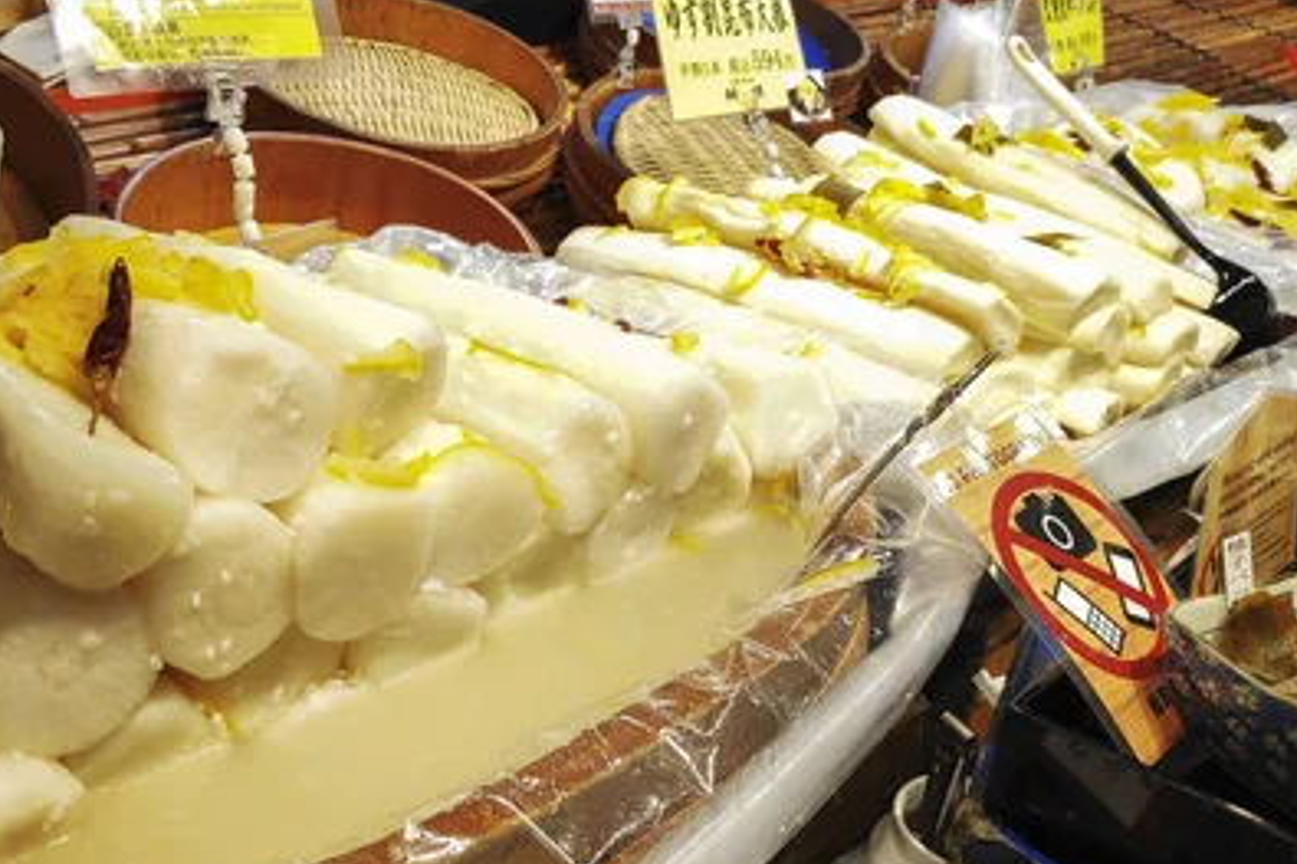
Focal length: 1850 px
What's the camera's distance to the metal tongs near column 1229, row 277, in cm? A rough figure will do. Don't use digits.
one hundred sixty-two centimetres
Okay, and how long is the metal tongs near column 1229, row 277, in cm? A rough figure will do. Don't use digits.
thirty-four centimetres
